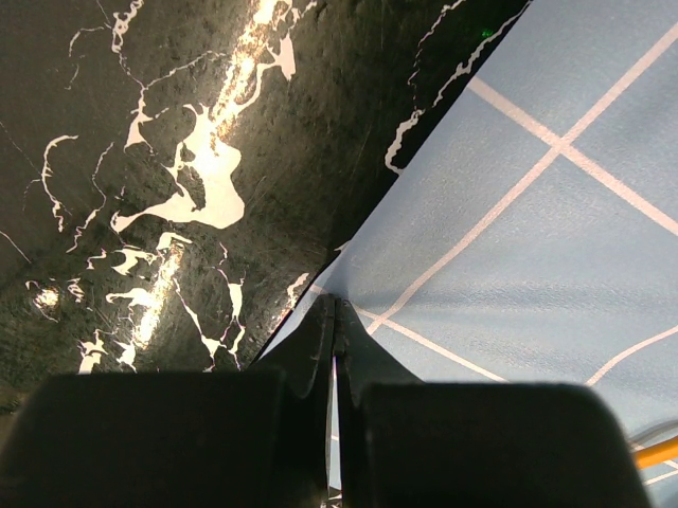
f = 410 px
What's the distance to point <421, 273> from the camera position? 138 mm
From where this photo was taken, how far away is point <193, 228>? 138 mm
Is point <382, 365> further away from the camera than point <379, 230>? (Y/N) N
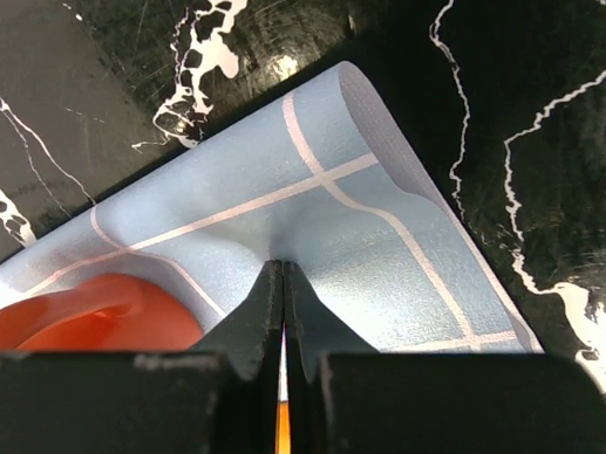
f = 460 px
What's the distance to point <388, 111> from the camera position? 107 mm
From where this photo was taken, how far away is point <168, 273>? 164 mm
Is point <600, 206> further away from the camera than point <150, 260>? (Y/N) N
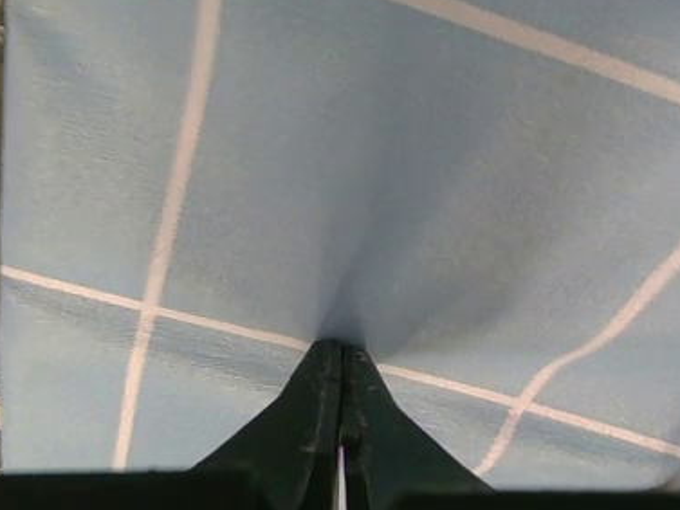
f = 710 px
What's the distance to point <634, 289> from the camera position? 130 mm
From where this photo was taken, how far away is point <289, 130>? 115 mm
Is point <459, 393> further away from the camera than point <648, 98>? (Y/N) Y
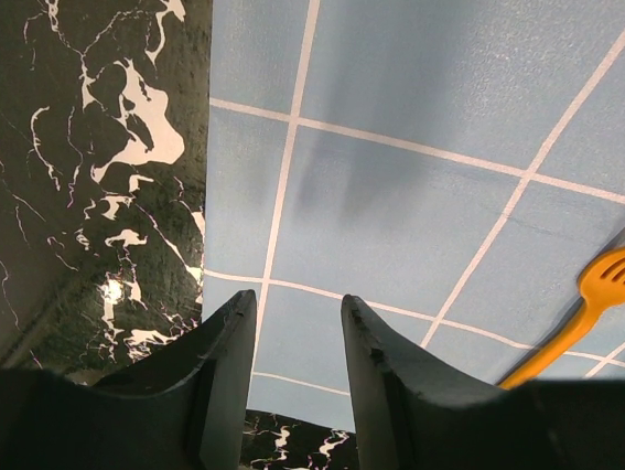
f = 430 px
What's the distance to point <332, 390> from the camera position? 255 mm
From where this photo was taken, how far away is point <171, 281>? 215 mm
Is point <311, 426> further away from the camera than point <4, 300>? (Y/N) Y
